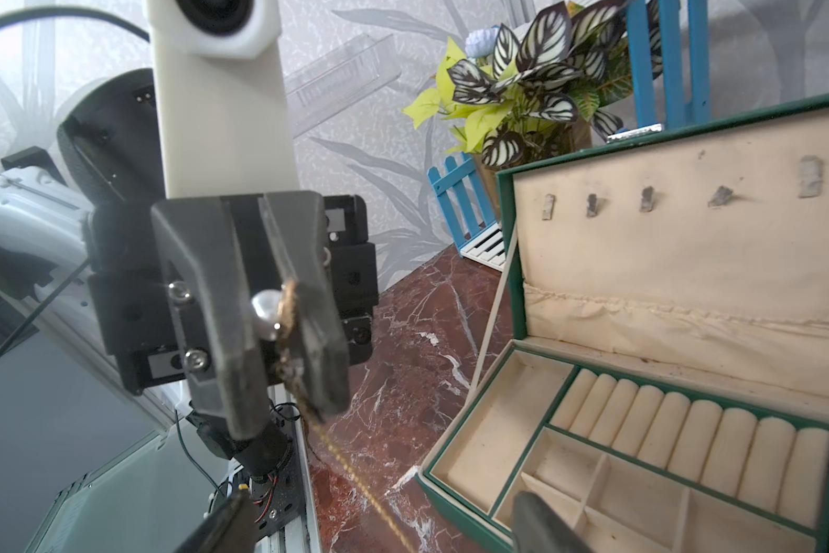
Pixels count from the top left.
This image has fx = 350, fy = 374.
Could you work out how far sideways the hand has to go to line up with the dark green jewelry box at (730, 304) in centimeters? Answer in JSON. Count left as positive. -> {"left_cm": -24.7}
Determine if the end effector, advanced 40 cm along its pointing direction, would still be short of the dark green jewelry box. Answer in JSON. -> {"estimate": false}
